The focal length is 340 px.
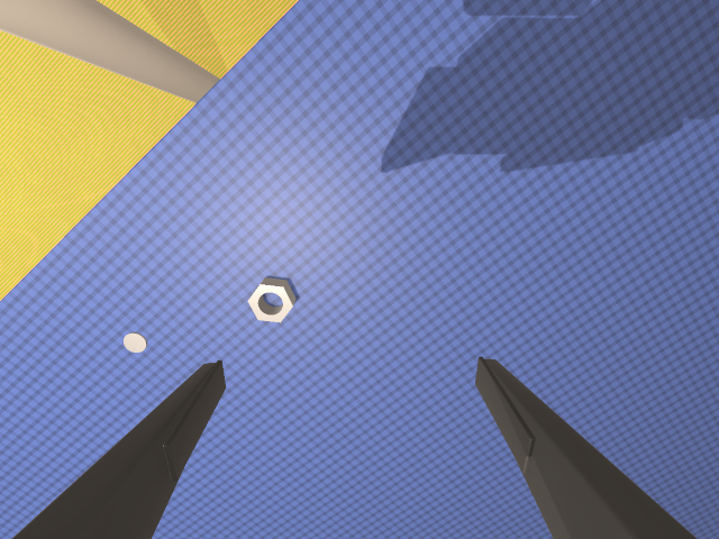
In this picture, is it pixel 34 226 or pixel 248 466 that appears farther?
pixel 34 226

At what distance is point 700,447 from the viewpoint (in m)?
0.441

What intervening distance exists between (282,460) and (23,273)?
1.461m

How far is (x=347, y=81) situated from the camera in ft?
0.974

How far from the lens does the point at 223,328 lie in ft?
1.197

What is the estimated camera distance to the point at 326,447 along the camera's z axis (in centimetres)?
41.9

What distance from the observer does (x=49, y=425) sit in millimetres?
395

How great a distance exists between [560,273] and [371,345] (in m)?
0.214

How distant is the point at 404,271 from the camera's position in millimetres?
352

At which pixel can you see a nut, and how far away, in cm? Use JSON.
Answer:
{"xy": [266, 309], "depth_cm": 34.8}

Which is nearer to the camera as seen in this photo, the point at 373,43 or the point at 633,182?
the point at 373,43

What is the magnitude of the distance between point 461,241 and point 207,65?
1.138 meters

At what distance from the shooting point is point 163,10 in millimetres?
1043

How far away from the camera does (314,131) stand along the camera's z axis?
308mm

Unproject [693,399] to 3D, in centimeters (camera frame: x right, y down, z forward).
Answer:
(40.8, 15.8, 41.7)

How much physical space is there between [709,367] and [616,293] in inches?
6.55

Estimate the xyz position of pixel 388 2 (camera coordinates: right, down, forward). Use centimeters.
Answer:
(2.3, -21.9, 28.0)

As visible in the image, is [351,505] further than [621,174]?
Yes

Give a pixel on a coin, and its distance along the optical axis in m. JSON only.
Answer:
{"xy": [135, 343], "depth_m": 0.364}
